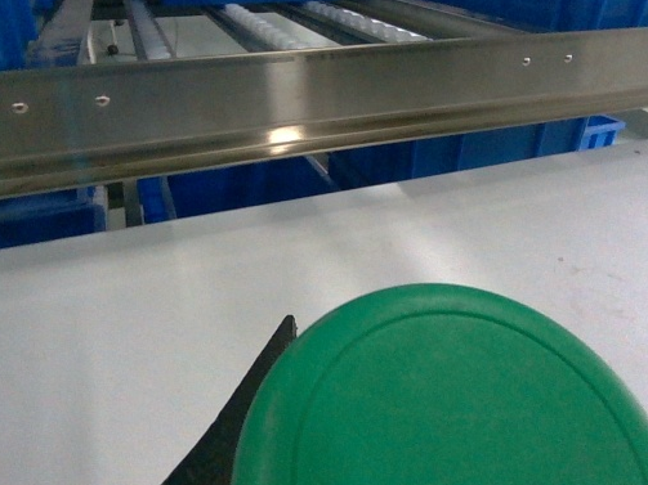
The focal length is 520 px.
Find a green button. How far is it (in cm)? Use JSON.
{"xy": [461, 412], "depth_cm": 7.3}
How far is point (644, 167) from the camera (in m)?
0.684
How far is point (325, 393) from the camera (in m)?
0.076
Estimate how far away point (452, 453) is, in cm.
6.9
